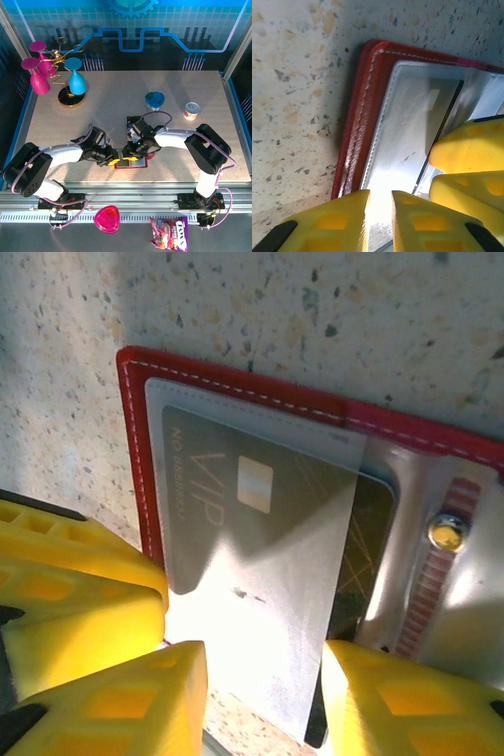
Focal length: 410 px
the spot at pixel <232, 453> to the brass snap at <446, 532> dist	45 millimeters.
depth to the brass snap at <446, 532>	65 millimeters.
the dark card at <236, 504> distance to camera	93 millimeters.
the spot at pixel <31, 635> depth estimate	79 millimeters.
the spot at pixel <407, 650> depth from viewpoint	81 millimeters.
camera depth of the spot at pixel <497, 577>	63 millimeters.
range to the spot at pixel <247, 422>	82 millimeters.
